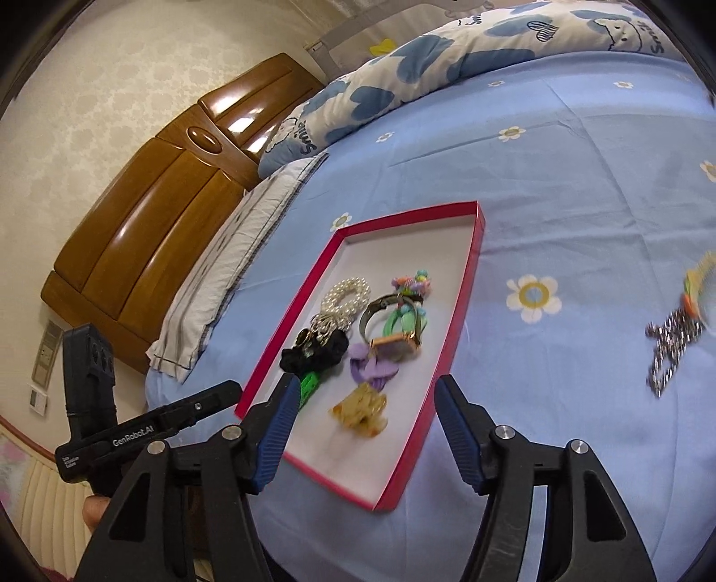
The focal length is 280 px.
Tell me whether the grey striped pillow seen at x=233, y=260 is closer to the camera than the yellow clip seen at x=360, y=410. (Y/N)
N

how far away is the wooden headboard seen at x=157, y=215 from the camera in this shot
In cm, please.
74.9 cm

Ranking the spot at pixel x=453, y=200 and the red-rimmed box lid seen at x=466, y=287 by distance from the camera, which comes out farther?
the spot at pixel x=453, y=200

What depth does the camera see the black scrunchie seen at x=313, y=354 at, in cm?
25.2 cm

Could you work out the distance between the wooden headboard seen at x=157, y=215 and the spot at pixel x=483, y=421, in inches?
43.2 in

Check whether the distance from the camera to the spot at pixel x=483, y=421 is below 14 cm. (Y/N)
Y

